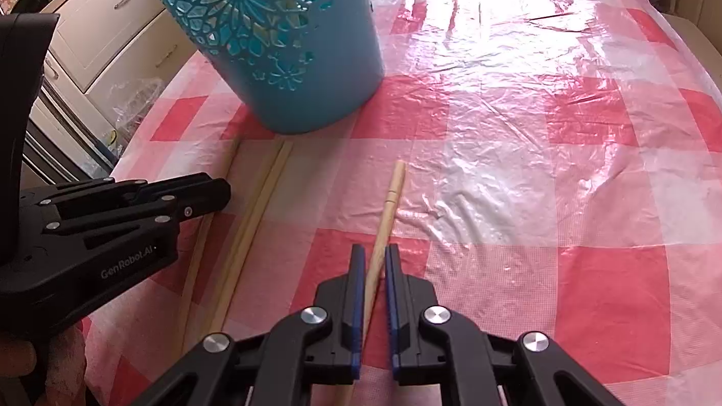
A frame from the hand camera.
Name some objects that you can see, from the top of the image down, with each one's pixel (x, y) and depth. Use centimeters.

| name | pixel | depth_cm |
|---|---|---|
| clear plastic bag | [130, 101] | 84.4 |
| wooden chopstick | [227, 283] | 14.3 |

